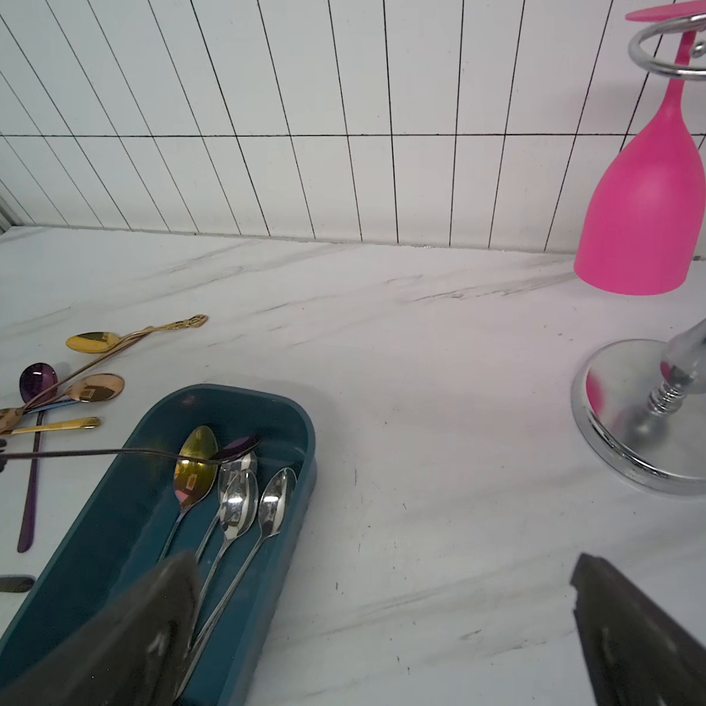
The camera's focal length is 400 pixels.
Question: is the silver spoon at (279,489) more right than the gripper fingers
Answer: no

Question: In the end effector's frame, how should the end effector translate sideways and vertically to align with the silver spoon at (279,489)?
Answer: left: 0.093m and down: 0.166m

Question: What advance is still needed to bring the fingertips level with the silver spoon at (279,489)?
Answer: 0.197m

